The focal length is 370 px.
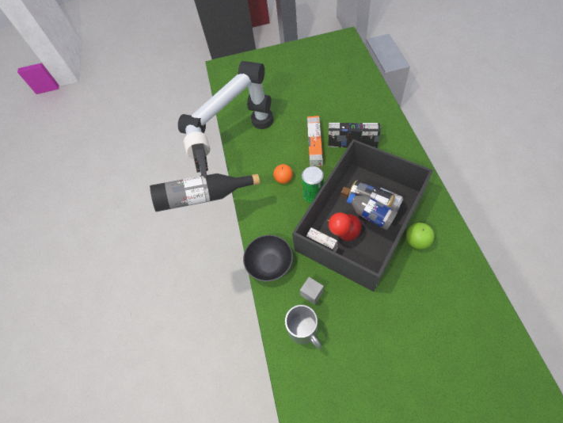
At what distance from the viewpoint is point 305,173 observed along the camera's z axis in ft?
3.718

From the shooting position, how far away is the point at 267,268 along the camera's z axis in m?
1.119

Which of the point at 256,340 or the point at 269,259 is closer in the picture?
the point at 269,259

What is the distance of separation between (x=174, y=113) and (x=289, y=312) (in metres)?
1.930

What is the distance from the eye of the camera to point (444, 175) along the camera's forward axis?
2.065 meters

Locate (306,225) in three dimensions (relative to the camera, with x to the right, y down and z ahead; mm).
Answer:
(73, 41, 1104)

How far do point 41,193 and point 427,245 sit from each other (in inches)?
87.61

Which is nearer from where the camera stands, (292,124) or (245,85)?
(245,85)

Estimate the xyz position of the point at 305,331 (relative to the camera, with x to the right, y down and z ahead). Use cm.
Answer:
(6.5, 32.6, 101.8)

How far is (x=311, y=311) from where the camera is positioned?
96.9 cm

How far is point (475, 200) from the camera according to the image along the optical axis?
77.65 inches

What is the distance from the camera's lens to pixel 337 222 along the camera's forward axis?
102.6 centimetres

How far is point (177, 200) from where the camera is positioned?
40.22 inches

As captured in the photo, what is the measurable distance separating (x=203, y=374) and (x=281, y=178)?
1.006 m

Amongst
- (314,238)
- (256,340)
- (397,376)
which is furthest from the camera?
(256,340)

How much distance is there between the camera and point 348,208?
1.194 metres

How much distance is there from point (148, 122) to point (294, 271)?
182.0 cm
